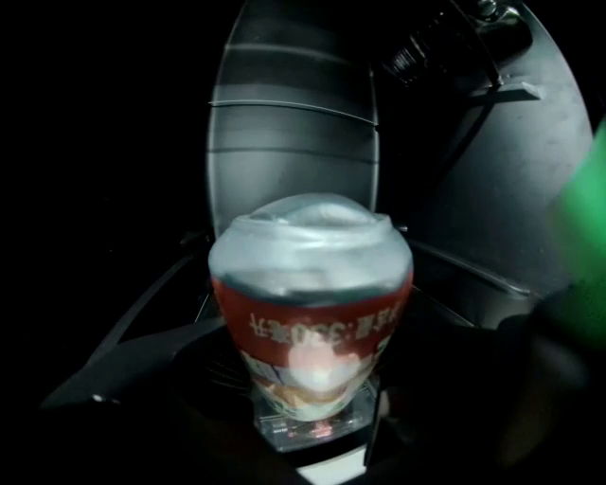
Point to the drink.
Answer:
(310, 304)

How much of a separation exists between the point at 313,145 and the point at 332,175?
0.06 m

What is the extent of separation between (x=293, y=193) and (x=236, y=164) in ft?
0.31

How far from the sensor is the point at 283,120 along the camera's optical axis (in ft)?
0.57

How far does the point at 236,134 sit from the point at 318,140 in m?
0.12

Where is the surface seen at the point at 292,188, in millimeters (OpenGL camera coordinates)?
(-18, 80, -207)

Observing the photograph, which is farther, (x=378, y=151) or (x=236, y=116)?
(x=378, y=151)

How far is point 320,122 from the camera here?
0.19m

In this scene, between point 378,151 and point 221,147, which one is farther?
point 378,151

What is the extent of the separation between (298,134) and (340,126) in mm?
75

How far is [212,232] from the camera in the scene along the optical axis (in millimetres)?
192

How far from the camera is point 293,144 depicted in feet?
0.62

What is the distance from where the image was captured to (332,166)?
0.21 meters

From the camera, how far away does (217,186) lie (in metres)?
0.18

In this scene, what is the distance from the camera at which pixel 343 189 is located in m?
0.23

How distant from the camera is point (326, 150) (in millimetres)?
202

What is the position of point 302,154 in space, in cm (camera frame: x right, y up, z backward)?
(-0.3, 13.1, -19.6)
